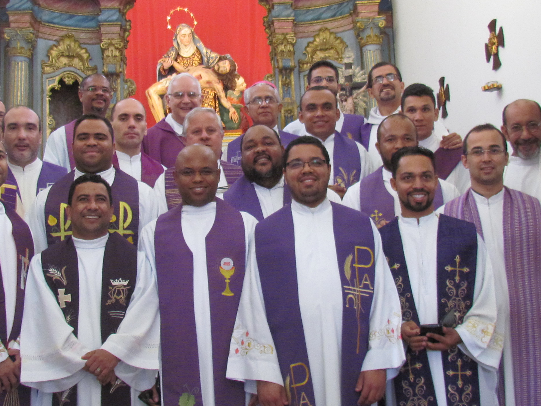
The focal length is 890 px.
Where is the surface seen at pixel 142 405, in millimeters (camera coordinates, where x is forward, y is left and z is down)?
(3515, 506, 798)

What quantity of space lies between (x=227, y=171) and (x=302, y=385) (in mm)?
2017

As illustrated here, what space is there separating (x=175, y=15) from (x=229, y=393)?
741cm

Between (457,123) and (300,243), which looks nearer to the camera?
(300,243)

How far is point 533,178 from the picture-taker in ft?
14.6

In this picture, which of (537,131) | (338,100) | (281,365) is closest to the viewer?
(281,365)

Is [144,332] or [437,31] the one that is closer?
[144,332]

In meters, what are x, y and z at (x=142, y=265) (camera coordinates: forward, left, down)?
(3.59, 0.52, 0.25)

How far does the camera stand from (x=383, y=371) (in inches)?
132

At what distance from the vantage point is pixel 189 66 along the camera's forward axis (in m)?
9.64

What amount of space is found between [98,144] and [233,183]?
2.27 ft

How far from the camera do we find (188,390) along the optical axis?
3.43m

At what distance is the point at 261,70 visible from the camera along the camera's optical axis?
10.1 meters

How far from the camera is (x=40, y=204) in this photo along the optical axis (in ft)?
14.1

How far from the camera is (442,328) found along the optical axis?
3519mm

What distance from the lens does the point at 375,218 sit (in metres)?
4.28

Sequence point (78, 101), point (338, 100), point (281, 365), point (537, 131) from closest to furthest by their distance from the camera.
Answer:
1. point (281, 365)
2. point (537, 131)
3. point (338, 100)
4. point (78, 101)

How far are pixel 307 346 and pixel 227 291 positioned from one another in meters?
0.39

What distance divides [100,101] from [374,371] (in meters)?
3.52

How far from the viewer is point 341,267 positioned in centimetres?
352

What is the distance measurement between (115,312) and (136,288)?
0.41 feet

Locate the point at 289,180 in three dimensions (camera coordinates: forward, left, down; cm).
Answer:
(365, -8, -9)

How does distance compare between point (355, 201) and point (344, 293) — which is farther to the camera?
point (355, 201)
